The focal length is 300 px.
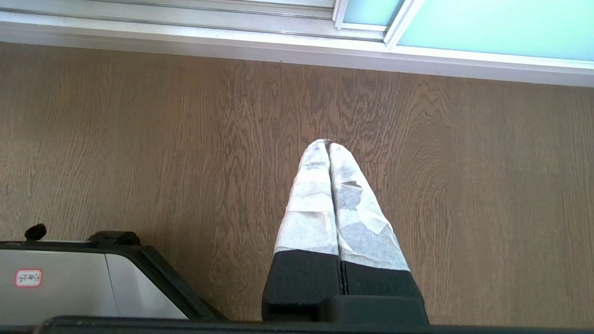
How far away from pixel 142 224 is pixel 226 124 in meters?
0.284

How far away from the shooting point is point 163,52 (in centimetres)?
69.1

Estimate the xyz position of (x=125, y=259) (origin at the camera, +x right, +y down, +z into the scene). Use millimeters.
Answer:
(-224, 118, 387)

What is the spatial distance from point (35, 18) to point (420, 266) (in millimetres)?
976

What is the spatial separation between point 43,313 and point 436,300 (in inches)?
27.48

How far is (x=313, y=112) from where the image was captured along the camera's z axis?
0.691m

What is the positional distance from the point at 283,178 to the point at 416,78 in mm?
393

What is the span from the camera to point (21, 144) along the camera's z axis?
0.655 m

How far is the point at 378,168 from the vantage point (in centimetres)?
68.0

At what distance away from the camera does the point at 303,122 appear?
2.257 ft

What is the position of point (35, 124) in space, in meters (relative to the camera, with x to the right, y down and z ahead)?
(-0.585, -0.099, 0.662)

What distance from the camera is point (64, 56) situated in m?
0.683

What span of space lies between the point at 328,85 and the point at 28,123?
2.230 feet

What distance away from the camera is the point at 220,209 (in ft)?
2.160

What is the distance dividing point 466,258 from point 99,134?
86.9 cm

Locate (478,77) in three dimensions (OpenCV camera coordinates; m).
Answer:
(0.429, -0.217, 0.707)

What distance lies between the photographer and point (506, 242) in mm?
683

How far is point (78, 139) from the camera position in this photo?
0.662 metres
